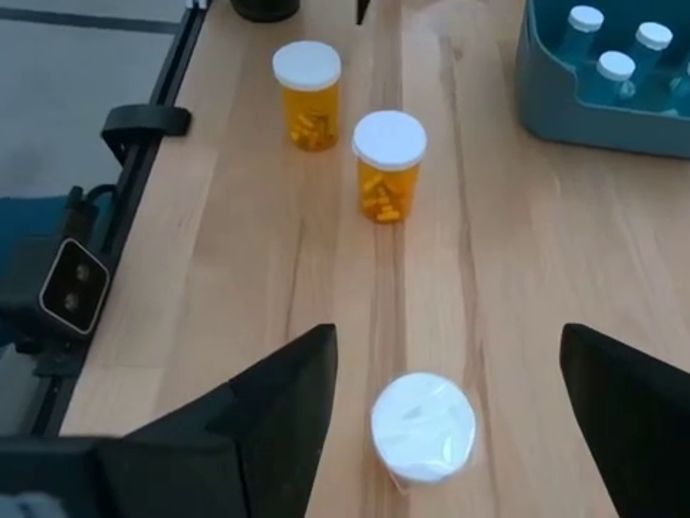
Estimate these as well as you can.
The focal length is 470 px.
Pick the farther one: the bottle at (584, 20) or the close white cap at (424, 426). The bottle
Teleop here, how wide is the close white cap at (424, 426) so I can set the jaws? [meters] 0.044 m
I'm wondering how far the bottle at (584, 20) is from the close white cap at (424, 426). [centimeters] 34.3 cm
